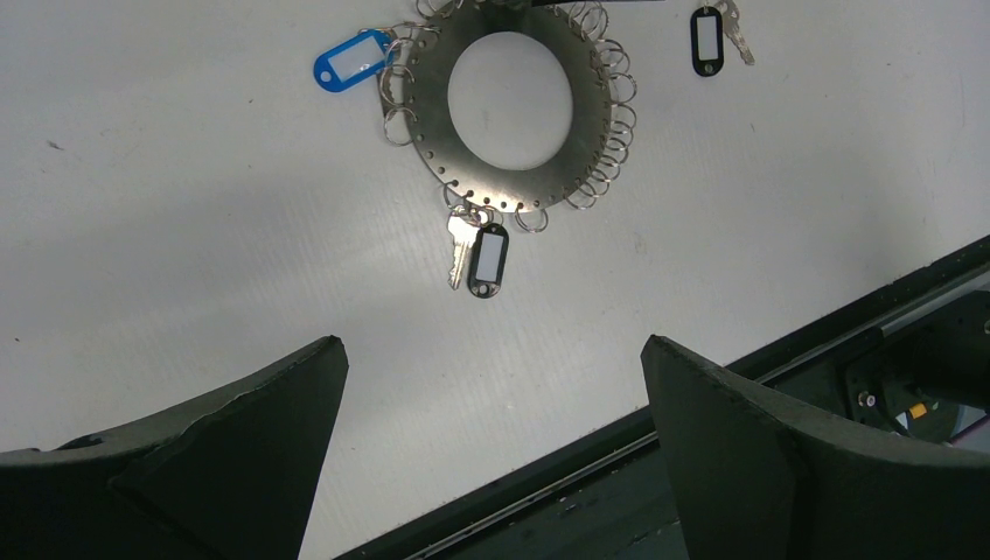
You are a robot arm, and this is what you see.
Which do the jaws come closer to, the blue tag at (351, 61) or the black key tag at (493, 236)?
The black key tag.
